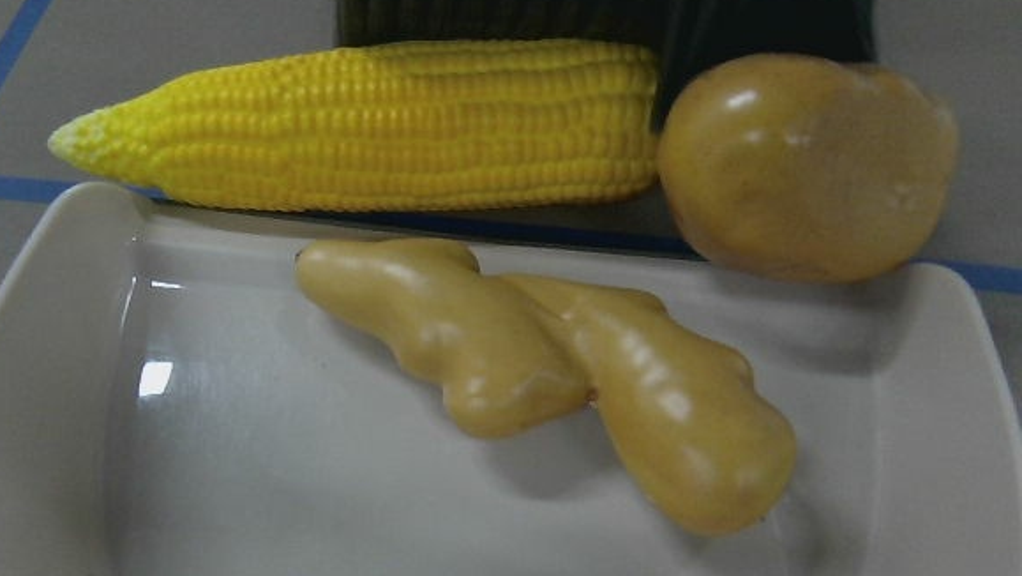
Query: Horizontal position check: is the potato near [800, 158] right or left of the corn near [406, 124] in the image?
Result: Right
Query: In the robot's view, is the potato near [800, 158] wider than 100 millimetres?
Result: No
